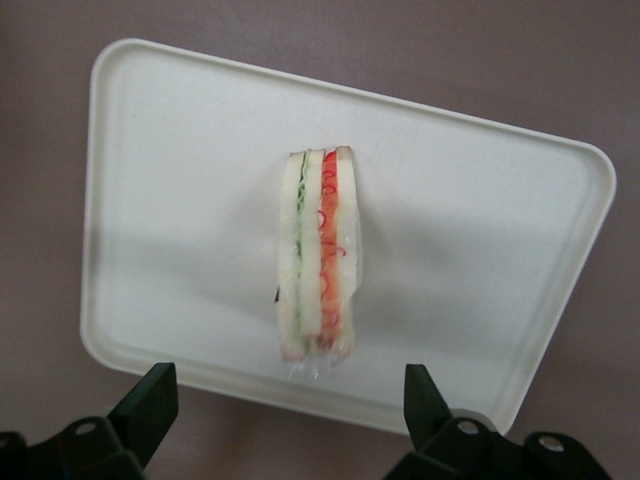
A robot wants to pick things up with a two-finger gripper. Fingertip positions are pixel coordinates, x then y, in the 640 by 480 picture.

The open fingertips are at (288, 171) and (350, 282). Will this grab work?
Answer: No

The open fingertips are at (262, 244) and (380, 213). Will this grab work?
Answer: Yes

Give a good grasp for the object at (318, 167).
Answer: [[267, 260], [373, 259]]

